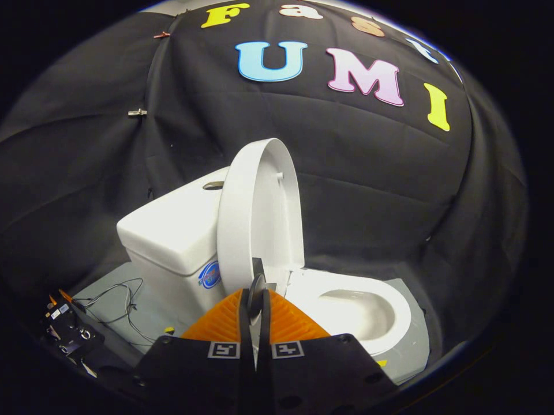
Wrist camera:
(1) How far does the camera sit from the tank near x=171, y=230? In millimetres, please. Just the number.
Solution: 148
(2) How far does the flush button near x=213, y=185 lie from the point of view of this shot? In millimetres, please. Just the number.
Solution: 269
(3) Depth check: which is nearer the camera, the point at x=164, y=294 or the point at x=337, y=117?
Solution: point at x=164, y=294
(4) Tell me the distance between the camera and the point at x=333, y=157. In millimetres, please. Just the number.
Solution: 721
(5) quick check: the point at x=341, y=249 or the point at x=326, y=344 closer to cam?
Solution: point at x=326, y=344
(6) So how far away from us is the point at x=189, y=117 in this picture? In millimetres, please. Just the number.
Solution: 736
